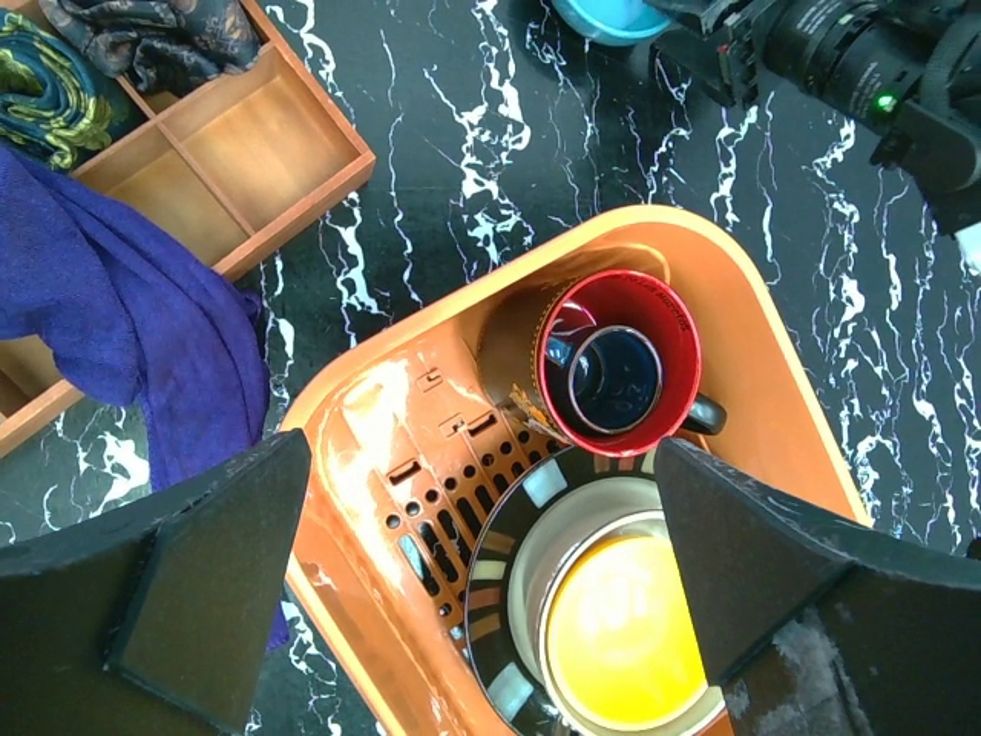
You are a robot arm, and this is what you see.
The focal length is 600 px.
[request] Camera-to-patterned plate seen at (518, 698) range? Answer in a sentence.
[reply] The patterned plate seen at (518, 698) sits 0.386 m from the camera.
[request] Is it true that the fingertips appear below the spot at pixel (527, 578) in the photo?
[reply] No.
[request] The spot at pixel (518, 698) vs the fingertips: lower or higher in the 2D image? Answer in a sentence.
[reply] In the 2D image, the spot at pixel (518, 698) appears lower than the fingertips.
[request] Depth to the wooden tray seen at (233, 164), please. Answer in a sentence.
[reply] From where the picture was taken, the wooden tray seen at (233, 164) is about 0.392 m away.
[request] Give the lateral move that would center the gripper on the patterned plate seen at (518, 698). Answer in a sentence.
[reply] The side-to-side move that centers the gripper on the patterned plate seen at (518, 698) is 0.019 m to the right.
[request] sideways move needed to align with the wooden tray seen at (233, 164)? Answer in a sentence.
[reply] To line the gripper up with the wooden tray seen at (233, 164), it needs to move 0.171 m to the left.
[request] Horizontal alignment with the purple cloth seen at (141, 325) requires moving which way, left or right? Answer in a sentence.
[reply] From the hand's current position, the purple cloth seen at (141, 325) is to the left.
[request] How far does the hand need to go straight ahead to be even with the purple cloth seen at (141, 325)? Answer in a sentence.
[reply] Counting only the direction the gripper points, the purple cloth seen at (141, 325) is ahead of the jaw tips by 0.146 m.
